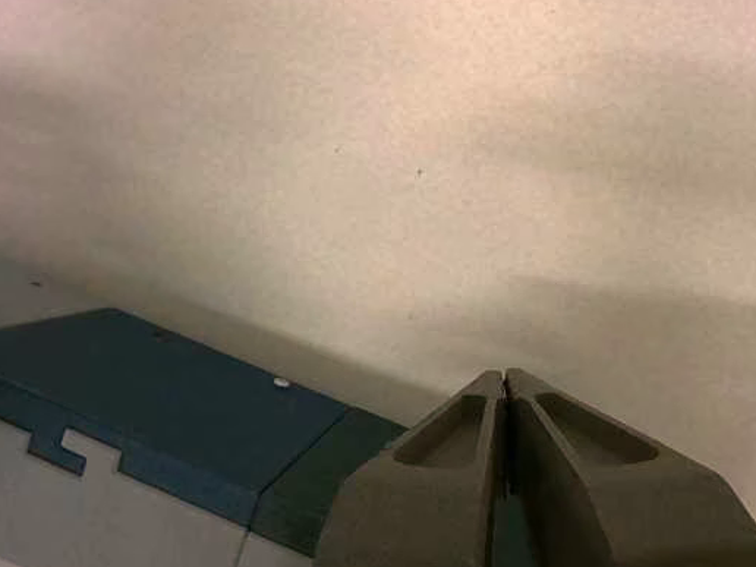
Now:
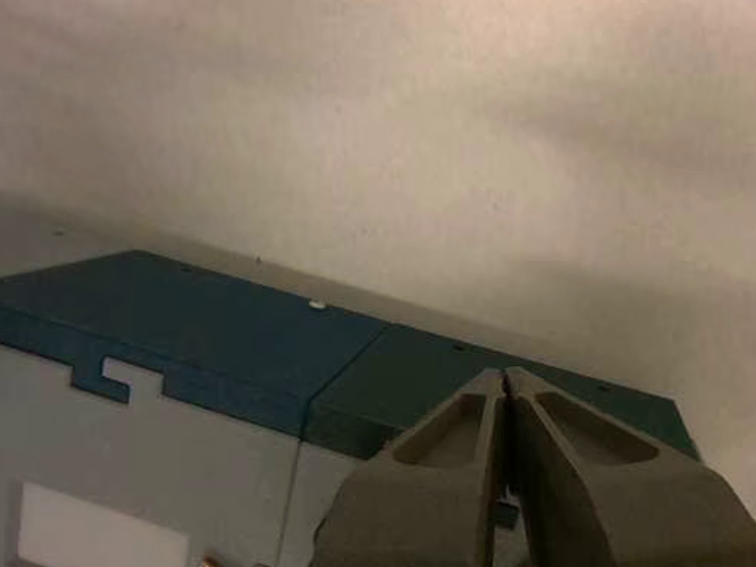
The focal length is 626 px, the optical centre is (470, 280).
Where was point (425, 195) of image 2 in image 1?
hidden
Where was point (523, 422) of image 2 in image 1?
on the gripper
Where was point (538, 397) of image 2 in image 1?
on the gripper
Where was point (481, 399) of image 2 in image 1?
on the gripper
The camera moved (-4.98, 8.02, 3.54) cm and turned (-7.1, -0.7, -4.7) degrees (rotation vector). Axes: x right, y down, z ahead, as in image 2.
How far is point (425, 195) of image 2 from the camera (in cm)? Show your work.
Match in image 1: hidden, so can't triangulate
Estimated depth ≈ 21.6 cm
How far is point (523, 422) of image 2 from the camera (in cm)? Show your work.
Match in image 1: it moves with the camera, so can't triangulate
Estimated depth ≈ 11.7 cm
